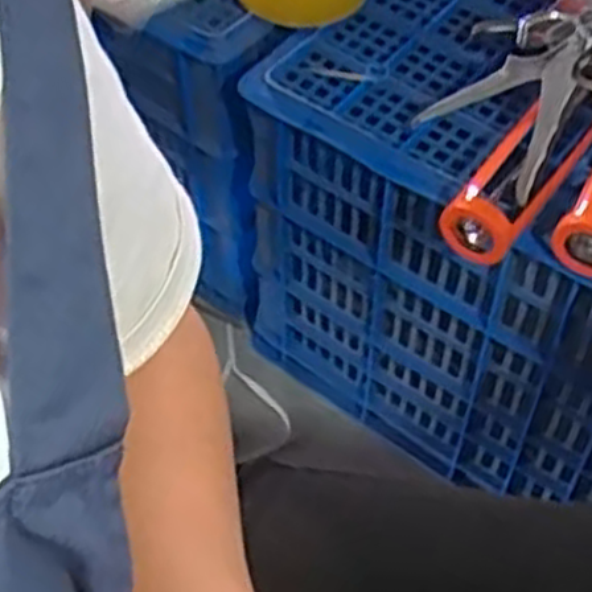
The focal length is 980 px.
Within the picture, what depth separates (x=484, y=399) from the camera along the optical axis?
0.924 m

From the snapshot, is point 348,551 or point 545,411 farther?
point 545,411

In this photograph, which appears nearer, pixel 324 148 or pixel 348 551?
pixel 348 551

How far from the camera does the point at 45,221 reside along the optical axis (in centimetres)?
24.3

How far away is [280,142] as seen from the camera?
2.834 feet

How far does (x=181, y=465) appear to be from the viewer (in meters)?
0.345

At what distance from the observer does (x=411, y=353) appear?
945 millimetres

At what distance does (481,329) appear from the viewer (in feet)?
2.756

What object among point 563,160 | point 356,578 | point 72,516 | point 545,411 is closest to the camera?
point 72,516

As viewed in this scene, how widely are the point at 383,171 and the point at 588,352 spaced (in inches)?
8.41

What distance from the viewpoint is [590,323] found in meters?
0.749

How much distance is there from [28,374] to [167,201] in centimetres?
10.6

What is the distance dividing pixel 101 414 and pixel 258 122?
0.648 meters

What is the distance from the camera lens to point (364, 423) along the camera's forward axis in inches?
42.71

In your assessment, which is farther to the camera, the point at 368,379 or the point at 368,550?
the point at 368,379

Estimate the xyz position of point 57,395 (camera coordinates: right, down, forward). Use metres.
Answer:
(-0.058, 0.024, 0.241)

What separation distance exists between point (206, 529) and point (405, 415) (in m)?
0.740

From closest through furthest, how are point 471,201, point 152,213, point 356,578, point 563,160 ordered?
point 152,213, point 356,578, point 471,201, point 563,160

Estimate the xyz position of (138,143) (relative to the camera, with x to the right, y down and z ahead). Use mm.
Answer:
(-52, -50, 318)

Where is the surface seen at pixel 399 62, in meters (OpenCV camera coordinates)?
(0.092, -0.207, 0.864)

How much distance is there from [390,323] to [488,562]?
0.480 metres

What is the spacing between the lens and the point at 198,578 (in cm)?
30.5

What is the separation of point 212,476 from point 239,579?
4.4cm
